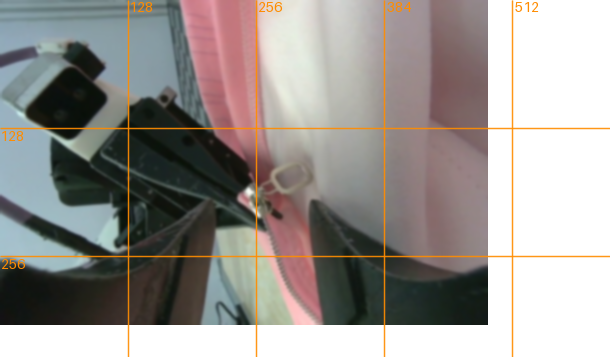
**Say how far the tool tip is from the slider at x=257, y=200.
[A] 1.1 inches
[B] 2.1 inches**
A

